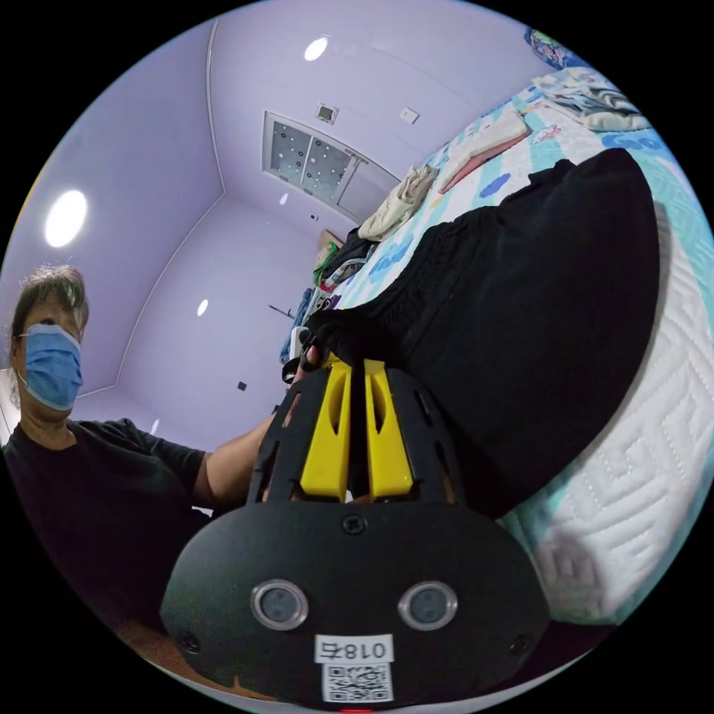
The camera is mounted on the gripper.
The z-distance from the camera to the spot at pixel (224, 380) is 2.7 m.
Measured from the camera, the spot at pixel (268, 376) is 2.9 m away.
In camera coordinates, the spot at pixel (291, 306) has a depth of 2.9 m.
